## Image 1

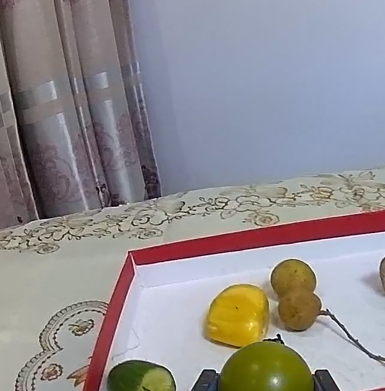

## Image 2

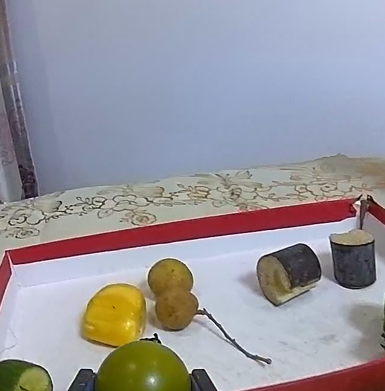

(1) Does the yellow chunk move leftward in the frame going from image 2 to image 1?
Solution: no
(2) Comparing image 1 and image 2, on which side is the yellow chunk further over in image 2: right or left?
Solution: left
